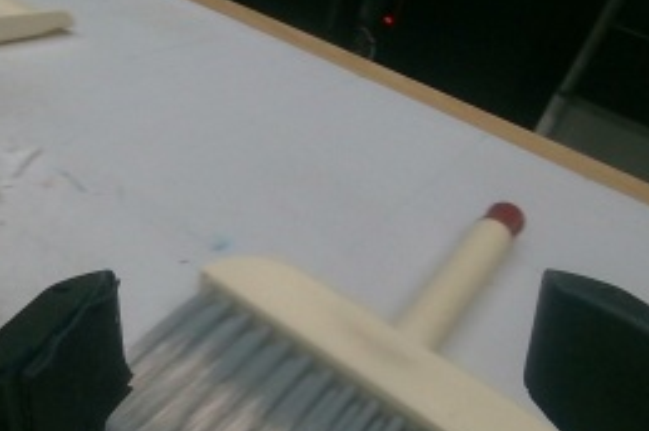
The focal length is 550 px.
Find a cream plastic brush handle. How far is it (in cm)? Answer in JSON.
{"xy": [429, 319], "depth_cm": 25.1}
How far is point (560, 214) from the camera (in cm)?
35.1
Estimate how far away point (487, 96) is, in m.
1.64
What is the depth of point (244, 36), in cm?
48.5
